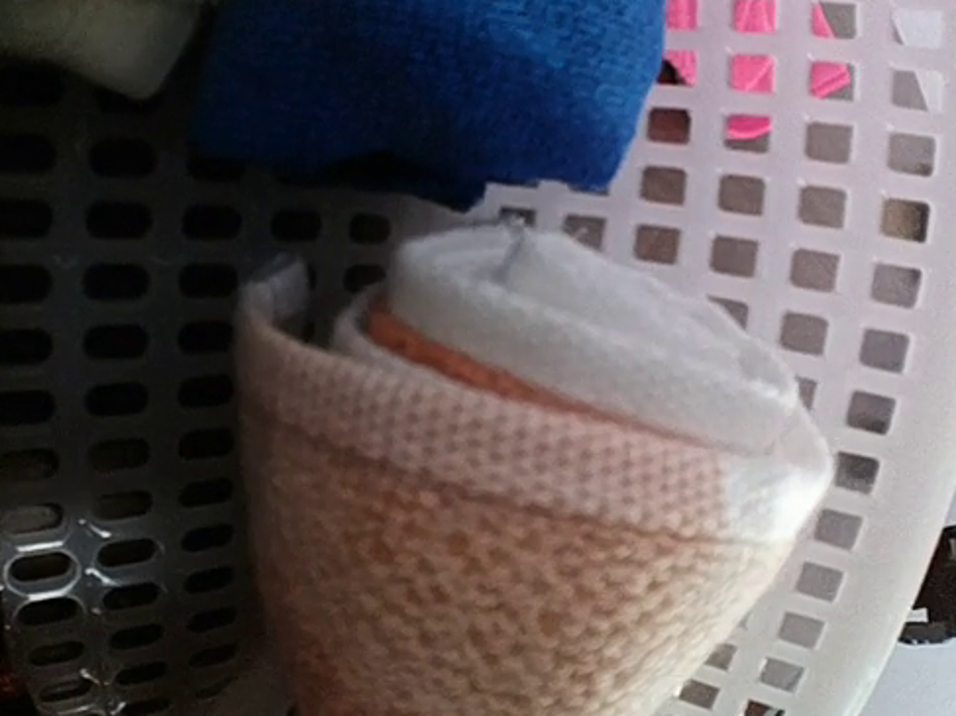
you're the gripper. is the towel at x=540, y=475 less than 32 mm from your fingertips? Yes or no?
no
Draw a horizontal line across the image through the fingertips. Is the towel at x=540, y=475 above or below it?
above
